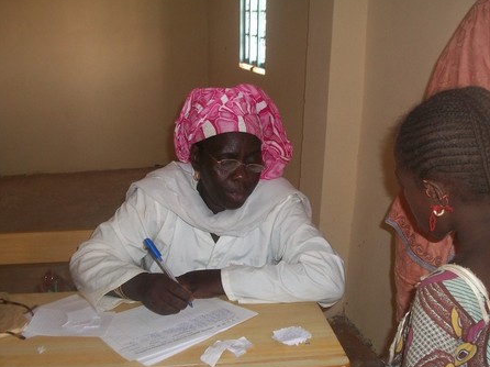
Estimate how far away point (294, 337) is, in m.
1.39
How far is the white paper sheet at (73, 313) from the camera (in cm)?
147.7
